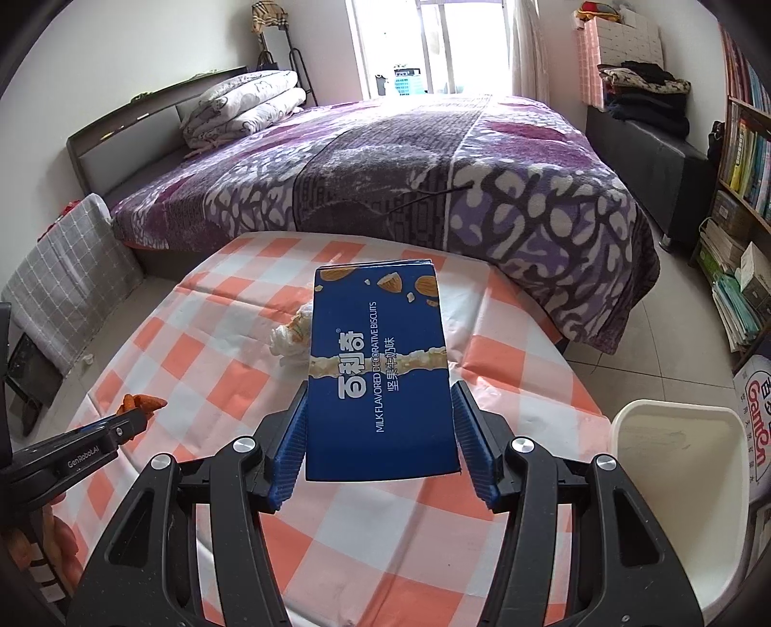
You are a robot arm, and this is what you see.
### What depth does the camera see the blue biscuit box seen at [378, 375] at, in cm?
10.7

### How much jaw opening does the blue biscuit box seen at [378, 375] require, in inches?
2.0

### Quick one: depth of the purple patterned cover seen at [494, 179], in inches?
13.4

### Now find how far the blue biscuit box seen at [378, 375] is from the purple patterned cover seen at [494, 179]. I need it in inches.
13.4

